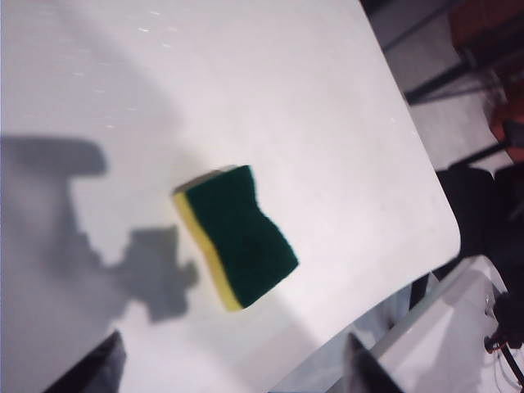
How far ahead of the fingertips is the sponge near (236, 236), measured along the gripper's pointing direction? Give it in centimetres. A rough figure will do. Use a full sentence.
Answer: Only counting the approach direction, the sponge near (236, 236) is forward of the fingertip plane by 18 cm.
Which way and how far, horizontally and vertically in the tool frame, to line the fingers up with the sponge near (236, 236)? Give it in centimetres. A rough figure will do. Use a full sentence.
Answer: Move the gripper 2 cm to the left and 9 cm down.
